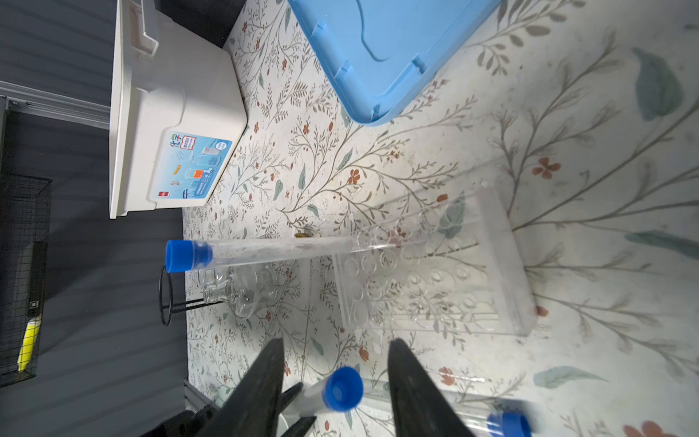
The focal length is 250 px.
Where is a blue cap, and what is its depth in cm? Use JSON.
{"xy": [185, 254], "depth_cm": 12.5}
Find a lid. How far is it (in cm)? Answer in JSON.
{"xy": [382, 46], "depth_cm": 22.5}
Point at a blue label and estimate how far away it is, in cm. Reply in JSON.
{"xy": [193, 158], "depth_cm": 44.0}
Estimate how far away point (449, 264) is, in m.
0.18
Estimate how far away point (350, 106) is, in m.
0.25
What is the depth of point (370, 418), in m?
0.23
